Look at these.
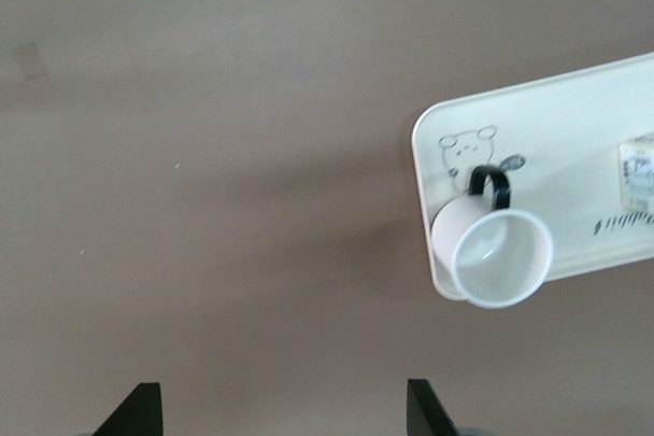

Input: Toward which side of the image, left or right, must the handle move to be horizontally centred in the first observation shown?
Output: left
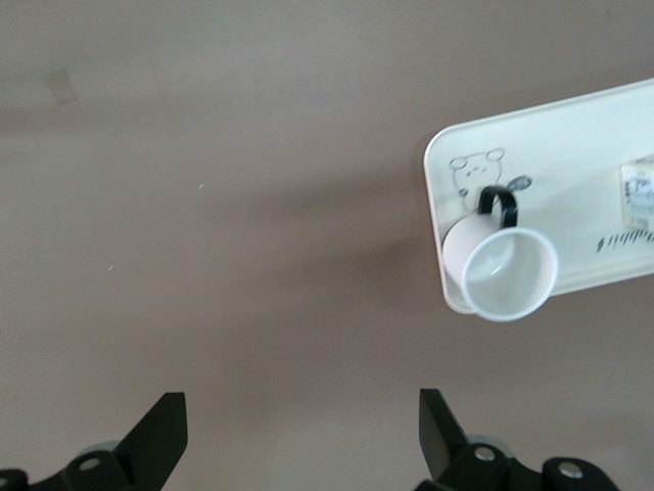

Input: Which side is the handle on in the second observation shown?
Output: right
